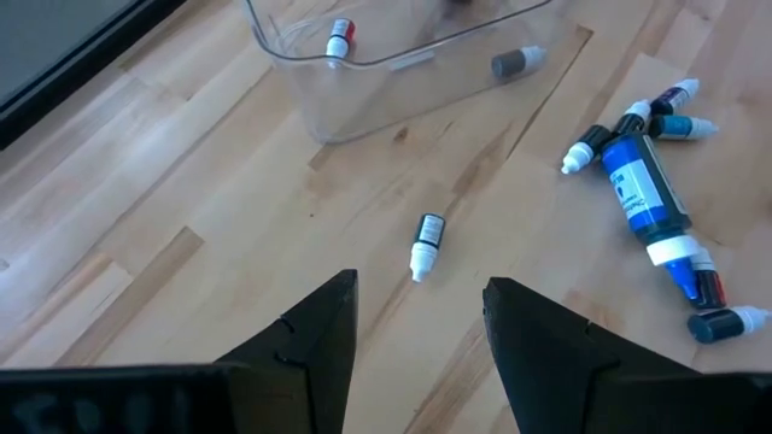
**Question:** If a plate must go to the left of both the red-capped bottle at (340, 35) and the larger blue bottle at (647, 192) in the image, which one must it go beside, the larger blue bottle at (647, 192) or the red-capped bottle at (340, 35)?
A: the larger blue bottle
B: the red-capped bottle
**Answer:** B

**Question:** Which direction, right or left, is a sideways-moving arm going if it passes over the larger blue bottle at (647, 192) before the lone bottle at (425, 245)?
A: left
B: right
**Answer:** A

**Question:** Turned upside down, would this picture show the red-capped bottle at (340, 35) on the gripper's right?
A: yes
B: no
**Answer:** A

